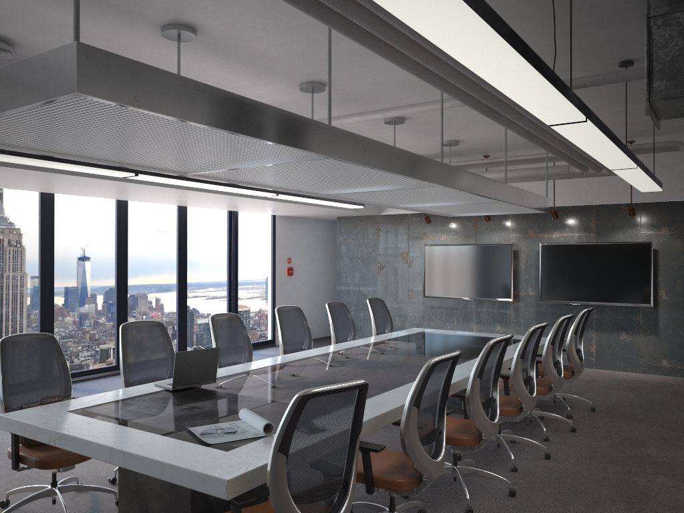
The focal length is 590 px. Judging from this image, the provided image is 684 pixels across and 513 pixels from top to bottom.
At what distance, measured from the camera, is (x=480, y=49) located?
7.09 feet

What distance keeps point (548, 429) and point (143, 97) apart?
16.7 ft

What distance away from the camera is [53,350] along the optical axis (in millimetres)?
4197

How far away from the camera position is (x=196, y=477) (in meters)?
2.60

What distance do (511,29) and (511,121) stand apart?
2833 millimetres

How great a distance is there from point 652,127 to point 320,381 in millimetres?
5614

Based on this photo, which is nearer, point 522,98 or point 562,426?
point 522,98

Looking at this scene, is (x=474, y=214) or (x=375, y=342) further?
(x=474, y=214)

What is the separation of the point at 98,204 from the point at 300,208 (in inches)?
122

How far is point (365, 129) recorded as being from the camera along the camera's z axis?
7.56 m

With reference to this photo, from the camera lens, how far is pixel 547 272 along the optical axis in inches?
371

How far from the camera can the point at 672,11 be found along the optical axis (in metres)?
3.66

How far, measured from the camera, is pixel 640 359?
879 centimetres

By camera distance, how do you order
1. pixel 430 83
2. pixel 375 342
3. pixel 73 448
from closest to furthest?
pixel 73 448 → pixel 430 83 → pixel 375 342

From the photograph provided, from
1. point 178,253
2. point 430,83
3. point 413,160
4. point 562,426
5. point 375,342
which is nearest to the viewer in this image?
point 430,83

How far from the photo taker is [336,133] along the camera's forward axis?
141 inches

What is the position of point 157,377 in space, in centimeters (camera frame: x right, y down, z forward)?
(-153, 100, 493)

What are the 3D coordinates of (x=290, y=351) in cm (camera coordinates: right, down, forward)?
(-56, 103, 646)

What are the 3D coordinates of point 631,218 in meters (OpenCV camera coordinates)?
(4.33, -0.56, 8.86)

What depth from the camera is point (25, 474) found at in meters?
4.63

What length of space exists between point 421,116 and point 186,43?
3.14 m

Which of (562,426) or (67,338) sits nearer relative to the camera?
(562,426)

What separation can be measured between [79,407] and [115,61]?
2.35 meters
